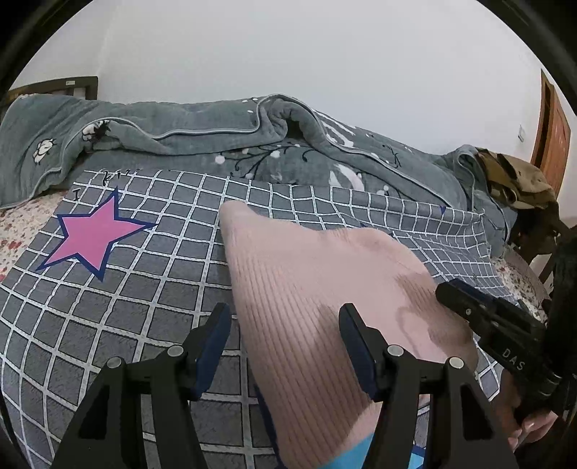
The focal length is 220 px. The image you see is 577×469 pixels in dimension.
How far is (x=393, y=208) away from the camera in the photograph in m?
0.45

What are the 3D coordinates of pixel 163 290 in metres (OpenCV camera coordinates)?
(-0.120, 0.039, 0.193)

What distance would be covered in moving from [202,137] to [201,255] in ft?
0.88

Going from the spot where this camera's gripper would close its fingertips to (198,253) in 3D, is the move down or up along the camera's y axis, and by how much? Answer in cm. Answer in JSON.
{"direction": "up", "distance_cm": 3.2}

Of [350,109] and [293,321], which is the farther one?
[350,109]

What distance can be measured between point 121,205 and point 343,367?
14.05 inches

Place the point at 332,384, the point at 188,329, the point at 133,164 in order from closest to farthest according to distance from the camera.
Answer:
1. the point at 332,384
2. the point at 188,329
3. the point at 133,164

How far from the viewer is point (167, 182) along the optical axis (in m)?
0.32

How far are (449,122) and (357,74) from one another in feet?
1.64

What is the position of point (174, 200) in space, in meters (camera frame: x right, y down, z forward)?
(-0.177, -0.081, 0.315)

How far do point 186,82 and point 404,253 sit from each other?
0.90 meters

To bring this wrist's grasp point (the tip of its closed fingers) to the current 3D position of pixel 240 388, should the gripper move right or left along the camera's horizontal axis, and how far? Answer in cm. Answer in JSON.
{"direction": "left", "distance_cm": 3.2}

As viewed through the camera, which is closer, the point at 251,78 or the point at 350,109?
the point at 251,78

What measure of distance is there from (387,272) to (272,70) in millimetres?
798

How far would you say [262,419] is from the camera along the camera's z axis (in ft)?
0.40

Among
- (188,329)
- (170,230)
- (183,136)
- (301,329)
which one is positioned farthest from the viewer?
(183,136)

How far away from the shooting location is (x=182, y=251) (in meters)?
0.25

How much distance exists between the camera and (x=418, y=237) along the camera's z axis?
0.44m

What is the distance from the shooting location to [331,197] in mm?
439

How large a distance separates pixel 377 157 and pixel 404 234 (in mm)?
193

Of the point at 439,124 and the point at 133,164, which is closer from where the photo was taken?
the point at 133,164

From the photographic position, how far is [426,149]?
759 mm

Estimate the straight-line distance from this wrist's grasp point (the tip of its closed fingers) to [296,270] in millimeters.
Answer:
49

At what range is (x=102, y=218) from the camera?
0.24 meters

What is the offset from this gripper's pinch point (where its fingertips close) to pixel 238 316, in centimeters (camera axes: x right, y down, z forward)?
(-3.1, 0.9, 1.2)

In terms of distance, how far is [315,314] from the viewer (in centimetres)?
13.3

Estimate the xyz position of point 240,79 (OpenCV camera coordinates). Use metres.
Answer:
(-0.164, -0.624, 0.619)
